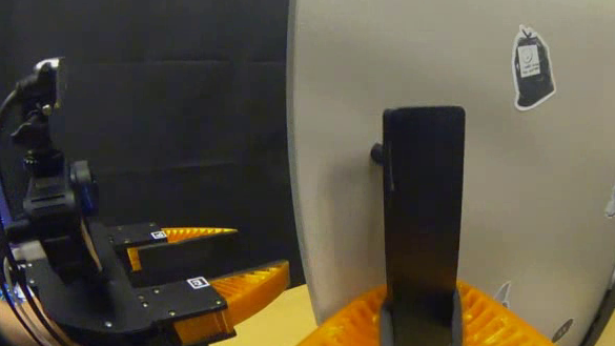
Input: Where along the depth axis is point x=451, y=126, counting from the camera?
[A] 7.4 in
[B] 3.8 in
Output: B
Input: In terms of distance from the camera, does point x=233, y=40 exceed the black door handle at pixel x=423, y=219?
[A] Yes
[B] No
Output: A
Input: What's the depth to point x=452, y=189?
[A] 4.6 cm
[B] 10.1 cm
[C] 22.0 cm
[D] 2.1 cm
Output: B
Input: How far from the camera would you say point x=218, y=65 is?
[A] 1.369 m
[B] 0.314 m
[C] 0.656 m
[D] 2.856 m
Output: C
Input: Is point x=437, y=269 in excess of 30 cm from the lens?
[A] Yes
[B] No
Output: B
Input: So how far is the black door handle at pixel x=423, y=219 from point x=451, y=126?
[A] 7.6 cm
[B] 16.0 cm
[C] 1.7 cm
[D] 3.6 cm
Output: D
